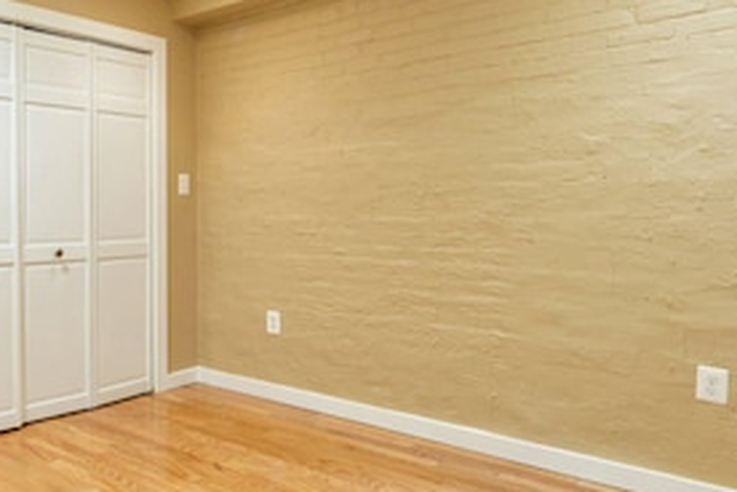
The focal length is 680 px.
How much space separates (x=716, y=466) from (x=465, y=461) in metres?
0.87

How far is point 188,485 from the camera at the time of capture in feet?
8.62

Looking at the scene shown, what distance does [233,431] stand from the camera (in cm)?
333

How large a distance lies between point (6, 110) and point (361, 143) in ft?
5.97

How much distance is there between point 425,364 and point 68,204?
2.00 meters

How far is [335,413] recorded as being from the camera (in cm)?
374

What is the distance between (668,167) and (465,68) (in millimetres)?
916

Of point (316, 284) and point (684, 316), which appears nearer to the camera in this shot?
point (684, 316)

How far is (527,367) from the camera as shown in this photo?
3237 mm

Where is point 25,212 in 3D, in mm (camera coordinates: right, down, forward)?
(-1742, -166, 3131)

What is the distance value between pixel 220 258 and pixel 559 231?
1.95 meters

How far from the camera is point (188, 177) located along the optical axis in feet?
13.6

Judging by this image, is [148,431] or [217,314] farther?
[217,314]

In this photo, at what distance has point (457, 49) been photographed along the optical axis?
334 cm

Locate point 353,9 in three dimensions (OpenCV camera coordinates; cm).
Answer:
(-11, -124, 362)

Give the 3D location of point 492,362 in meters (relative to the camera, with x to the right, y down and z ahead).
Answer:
(0.49, 0.51, 3.31)

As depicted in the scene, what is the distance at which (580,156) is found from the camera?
3099mm

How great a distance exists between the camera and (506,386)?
329 cm

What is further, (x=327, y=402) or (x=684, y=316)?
(x=327, y=402)

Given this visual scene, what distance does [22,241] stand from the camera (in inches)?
123

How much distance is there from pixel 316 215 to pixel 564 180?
125cm
